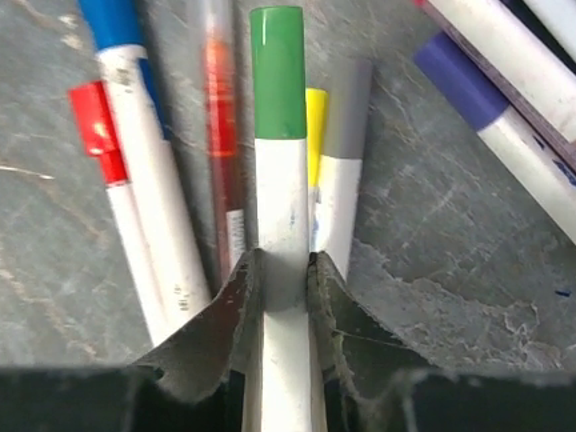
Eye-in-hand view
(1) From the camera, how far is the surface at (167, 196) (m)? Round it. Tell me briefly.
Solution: Roughly 0.19 m from the viewpoint.
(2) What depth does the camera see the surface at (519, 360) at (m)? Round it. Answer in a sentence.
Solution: That's 0.18 m.
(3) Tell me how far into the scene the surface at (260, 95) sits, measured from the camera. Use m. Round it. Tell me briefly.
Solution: Close to 0.13 m.
